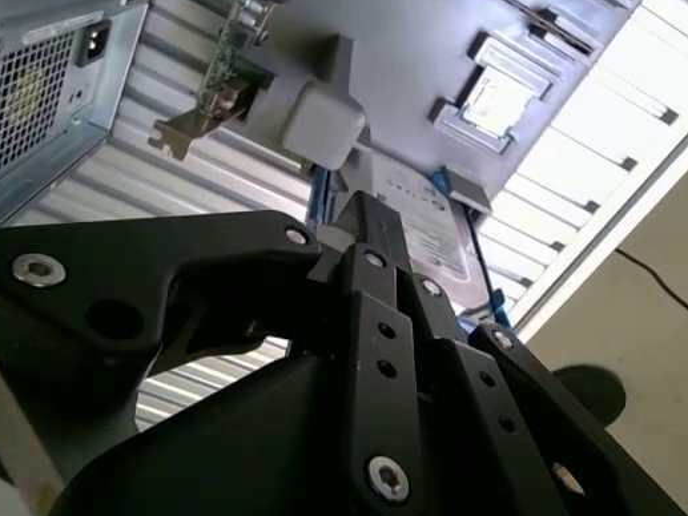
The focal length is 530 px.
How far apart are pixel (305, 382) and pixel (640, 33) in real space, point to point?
The distance is about 35.0 centimeters.
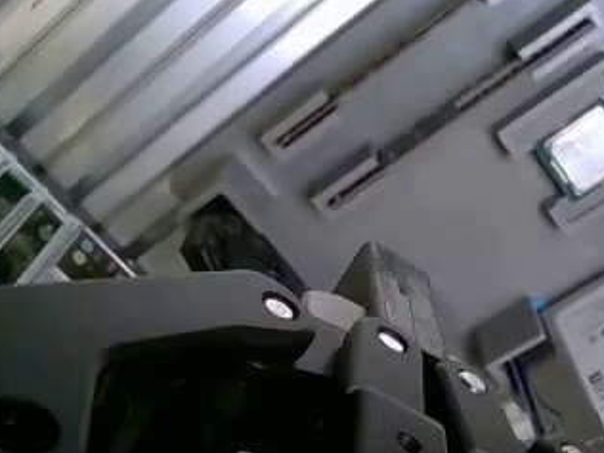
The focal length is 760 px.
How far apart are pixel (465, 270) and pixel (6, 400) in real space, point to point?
The distance is about 33.2 centimeters.
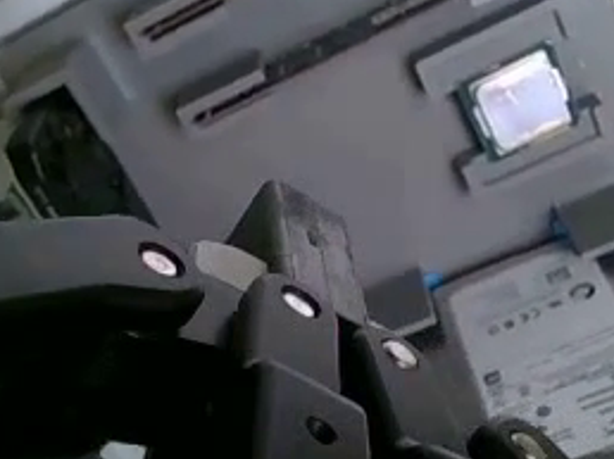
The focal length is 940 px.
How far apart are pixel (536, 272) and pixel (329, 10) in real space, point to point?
The distance is about 13.2 centimeters.
